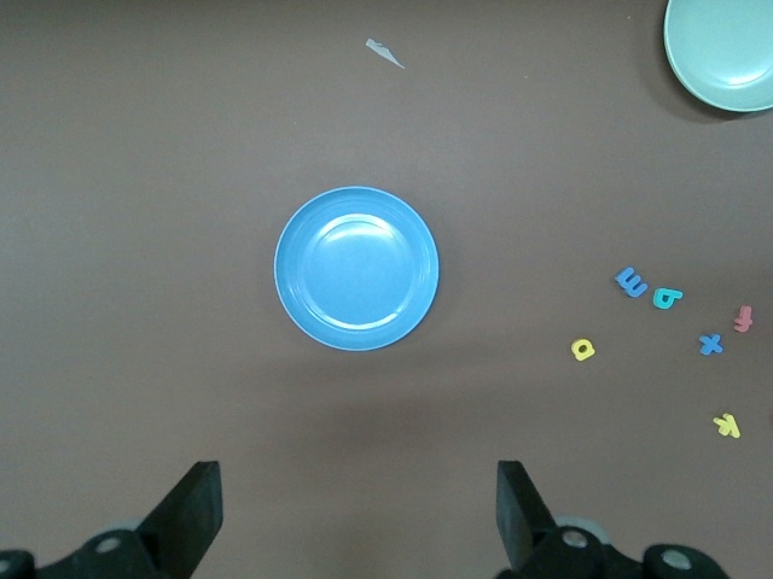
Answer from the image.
Estimate the gripper-frame move that brings the fingertips to the blue plate @ 355,262. I need it in inches.
left: 1.3 / up: 2.6 / forward: 16.7
